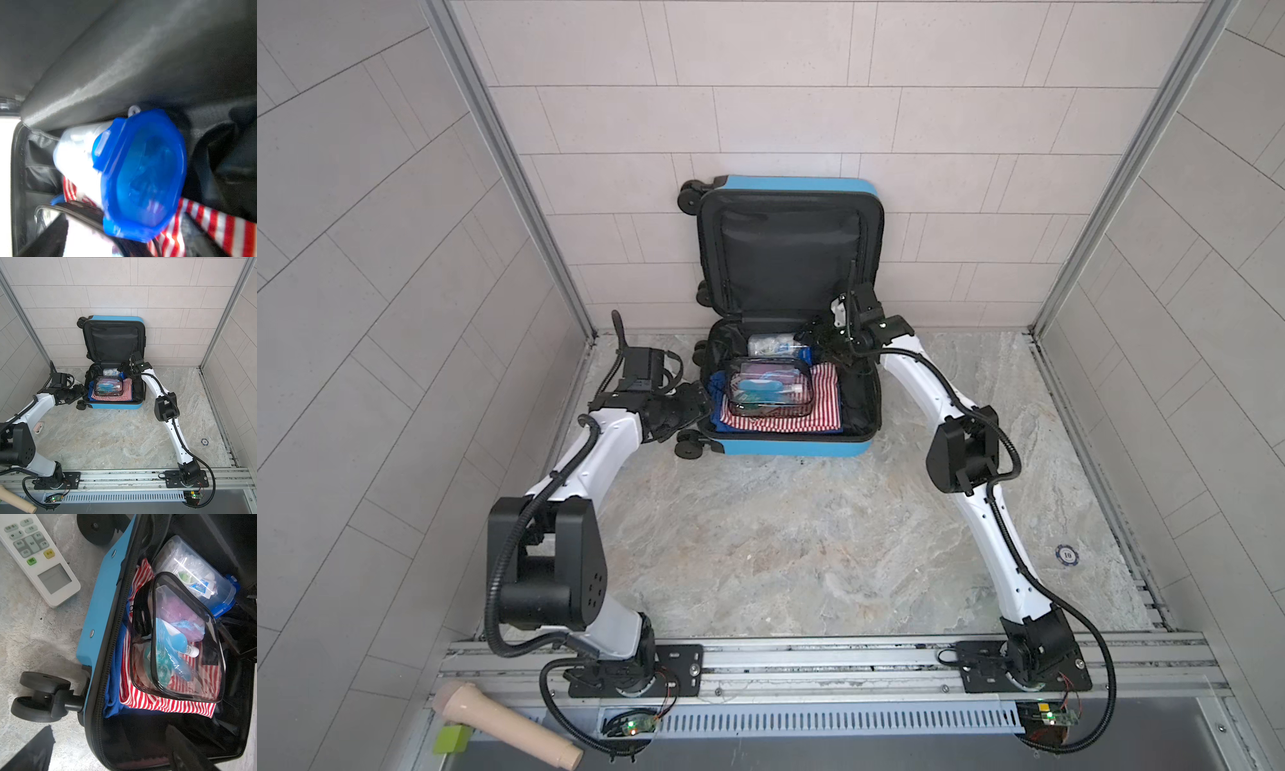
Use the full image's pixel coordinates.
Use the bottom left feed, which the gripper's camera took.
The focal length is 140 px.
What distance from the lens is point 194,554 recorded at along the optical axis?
255mm

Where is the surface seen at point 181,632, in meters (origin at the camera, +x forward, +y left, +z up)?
(0.234, -0.080, 0.014)

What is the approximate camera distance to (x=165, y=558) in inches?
9.89

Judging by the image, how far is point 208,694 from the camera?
246mm

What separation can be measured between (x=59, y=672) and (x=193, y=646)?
22.3 centimetres

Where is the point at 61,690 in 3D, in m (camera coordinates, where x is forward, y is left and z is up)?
(0.145, 0.073, -0.048)

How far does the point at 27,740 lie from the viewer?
16.8cm

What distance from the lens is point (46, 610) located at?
0.191 metres

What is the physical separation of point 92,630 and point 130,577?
0.060 metres

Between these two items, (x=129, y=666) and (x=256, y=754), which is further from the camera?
(x=256, y=754)

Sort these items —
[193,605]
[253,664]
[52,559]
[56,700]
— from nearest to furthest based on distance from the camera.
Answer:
[56,700] < [52,559] < [193,605] < [253,664]

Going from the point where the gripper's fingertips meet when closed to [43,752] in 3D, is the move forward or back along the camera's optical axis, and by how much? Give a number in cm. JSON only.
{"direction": "back", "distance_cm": 2.1}

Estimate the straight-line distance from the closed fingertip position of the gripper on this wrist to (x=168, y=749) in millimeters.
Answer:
39

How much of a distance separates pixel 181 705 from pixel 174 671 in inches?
2.76

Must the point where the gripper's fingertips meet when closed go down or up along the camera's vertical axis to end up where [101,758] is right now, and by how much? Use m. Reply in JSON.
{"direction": "down", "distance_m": 0.034}

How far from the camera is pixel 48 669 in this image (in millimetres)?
188

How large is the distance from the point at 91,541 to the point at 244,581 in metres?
0.308

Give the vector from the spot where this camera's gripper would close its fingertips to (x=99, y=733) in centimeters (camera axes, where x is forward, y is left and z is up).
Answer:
(2.1, 1.2, -1.5)

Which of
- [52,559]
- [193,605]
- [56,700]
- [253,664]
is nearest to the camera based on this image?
[56,700]

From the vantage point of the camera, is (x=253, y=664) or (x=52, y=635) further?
(x=253, y=664)

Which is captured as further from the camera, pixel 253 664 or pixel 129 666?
pixel 253 664

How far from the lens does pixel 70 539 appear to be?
21.7 centimetres

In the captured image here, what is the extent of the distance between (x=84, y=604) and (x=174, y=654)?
15.7 centimetres

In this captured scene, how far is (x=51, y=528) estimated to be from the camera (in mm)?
202

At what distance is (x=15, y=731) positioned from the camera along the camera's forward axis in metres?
0.161

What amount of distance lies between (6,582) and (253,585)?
1.472ft

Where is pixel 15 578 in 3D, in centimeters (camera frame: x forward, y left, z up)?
(17.1, 14.5, 7.6)
